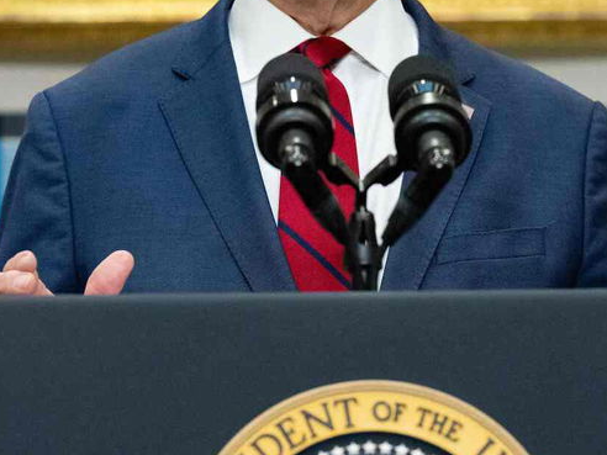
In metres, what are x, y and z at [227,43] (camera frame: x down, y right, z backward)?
(-0.21, -0.09, -4.39)

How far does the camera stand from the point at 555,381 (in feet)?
8.61

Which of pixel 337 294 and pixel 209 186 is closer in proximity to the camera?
pixel 337 294

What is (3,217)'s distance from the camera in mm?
4278

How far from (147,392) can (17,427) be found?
3.8 inches

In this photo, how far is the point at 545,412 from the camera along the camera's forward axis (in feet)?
8.55

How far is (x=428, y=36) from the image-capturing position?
14.8ft

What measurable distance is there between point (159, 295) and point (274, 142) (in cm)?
25

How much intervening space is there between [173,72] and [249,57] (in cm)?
9

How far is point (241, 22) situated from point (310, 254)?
0.56m

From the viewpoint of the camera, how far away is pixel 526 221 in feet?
13.5

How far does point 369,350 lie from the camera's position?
2.61m

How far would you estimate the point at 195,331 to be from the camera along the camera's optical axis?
265 cm

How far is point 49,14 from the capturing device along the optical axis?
27.0 feet

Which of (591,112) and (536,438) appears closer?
(536,438)

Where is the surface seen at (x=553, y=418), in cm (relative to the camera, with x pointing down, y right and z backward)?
(13, 17, -261)

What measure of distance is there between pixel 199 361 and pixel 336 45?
5.84 ft

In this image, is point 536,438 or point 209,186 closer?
point 536,438

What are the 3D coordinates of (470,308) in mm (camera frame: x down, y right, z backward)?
(56, 115, -2634)

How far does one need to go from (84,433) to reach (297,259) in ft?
4.56

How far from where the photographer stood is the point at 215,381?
2618 millimetres
